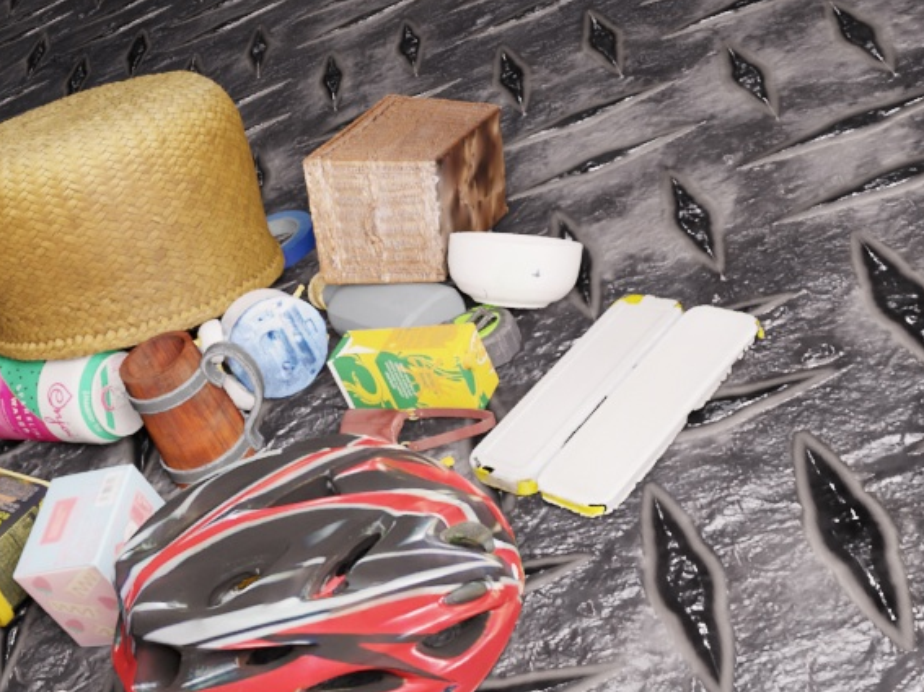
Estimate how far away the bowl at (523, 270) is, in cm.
119.9
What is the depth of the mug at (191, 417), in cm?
120.7
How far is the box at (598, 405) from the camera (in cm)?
106.2
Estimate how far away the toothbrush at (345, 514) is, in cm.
107.7
